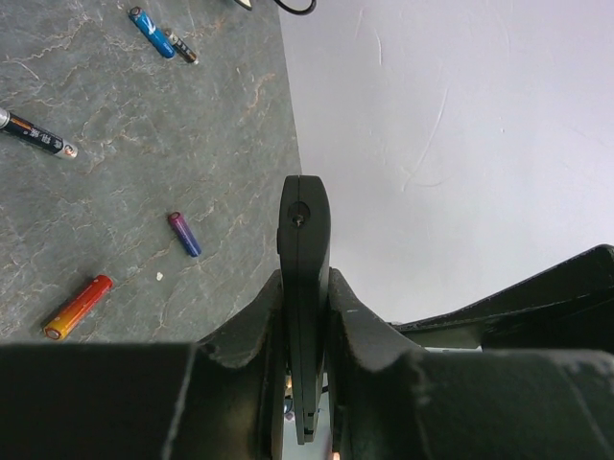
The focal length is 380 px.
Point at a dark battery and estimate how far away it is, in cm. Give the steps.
Pixel: (182, 48)
Opposite edges: (164, 29), (195, 63)
Size in the image = sqrt((195 - 164)**2 + (63 - 29)**2) = 46 px
Physical size ~ 4.0 cm
Depth = focal length * physical size / size in the image = 380 * 4.0 / 46 = 33.0 cm
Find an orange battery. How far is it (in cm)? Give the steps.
Pixel: (59, 328)
Opposite edges: (49, 337), (109, 277)
Size in the image = sqrt((109 - 49)**2 + (337 - 277)**2) = 85 px
Physical size ~ 4.3 cm
Depth = focal length * physical size / size in the image = 380 * 4.3 / 85 = 19.2 cm
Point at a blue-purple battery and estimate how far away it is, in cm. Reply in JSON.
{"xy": [177, 222], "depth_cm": 29.8}
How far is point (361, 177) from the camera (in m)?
0.731
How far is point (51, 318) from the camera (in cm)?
19.3
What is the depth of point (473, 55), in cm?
63.8
